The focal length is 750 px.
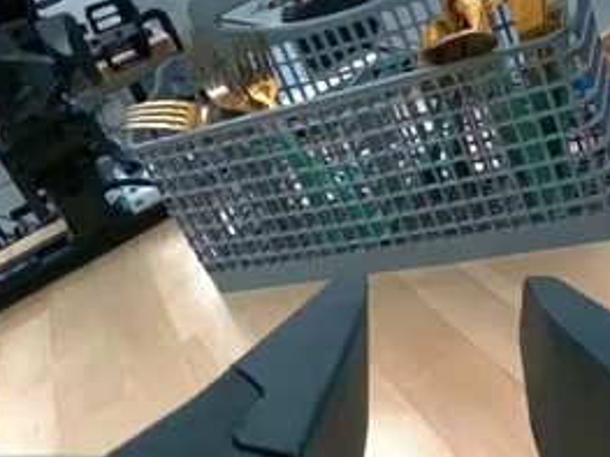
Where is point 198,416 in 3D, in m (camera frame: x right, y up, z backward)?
(-0.009, -0.016, -0.068)

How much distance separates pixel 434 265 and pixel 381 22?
0.165 metres

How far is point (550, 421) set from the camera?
0.092 metres

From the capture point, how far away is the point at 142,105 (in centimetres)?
52.2

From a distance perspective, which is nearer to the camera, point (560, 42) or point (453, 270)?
point (560, 42)

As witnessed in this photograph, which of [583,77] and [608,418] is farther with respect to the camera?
[583,77]

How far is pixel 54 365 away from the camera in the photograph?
60.7 cm

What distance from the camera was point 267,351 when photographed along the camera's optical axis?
3.16 inches

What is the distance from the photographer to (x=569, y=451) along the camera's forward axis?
8.6 cm

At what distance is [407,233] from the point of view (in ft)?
1.562

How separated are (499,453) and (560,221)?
0.499 feet

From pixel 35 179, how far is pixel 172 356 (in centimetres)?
29.0

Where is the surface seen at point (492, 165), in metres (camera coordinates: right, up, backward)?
(0.109, 0.036, -0.424)

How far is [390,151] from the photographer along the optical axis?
0.444 m

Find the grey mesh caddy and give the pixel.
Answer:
(404, 151)

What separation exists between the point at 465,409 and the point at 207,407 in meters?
0.316

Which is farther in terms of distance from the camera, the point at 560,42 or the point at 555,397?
the point at 560,42

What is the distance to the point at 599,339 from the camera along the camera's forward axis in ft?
0.262
